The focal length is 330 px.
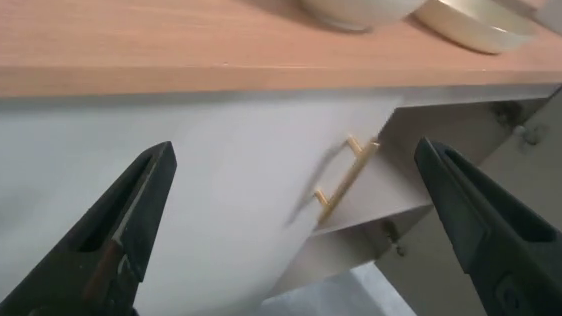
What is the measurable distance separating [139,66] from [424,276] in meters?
0.863

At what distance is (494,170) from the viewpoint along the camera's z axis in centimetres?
66.7

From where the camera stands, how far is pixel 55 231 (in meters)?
0.274

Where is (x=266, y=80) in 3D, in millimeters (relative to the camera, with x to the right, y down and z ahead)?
(-10, -50, 212)

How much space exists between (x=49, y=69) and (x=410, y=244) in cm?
86.2

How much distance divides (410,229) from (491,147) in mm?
282

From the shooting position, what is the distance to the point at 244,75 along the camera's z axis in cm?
20.1

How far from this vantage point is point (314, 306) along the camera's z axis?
36.20 inches

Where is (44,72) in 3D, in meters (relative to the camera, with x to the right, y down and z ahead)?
(-0.111, -0.040, 0.149)

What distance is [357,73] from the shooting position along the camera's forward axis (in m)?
0.244

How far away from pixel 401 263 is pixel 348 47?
76.9cm

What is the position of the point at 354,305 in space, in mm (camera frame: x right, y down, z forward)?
(219, 441, 963)

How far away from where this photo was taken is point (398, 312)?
1004 mm

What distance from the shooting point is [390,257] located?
899 mm

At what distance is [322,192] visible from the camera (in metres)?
0.444

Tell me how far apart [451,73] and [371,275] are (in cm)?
88.8

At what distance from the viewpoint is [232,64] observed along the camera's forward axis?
0.639ft
